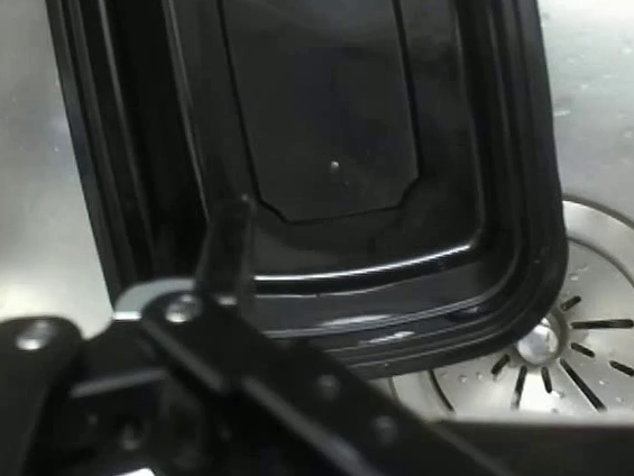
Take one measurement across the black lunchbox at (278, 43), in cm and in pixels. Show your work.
Physical size ≈ 15.7 cm
Edge pixels: (61, 77), (535, 3)
Size in pixels = √((535 − 61)² + (77 − 3)²) = 480 px
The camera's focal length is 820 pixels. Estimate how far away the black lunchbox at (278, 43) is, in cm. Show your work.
Depth = focal length × physical size / size in pixels = 820 × 15.7 / 480 = 26.8 cm
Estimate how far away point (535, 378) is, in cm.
29.1
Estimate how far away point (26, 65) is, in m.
0.326
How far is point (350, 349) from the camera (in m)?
0.273
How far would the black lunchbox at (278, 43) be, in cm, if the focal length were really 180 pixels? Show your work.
Depth = focal length × physical size / size in pixels = 180 × 15.7 / 480 = 5.9 cm
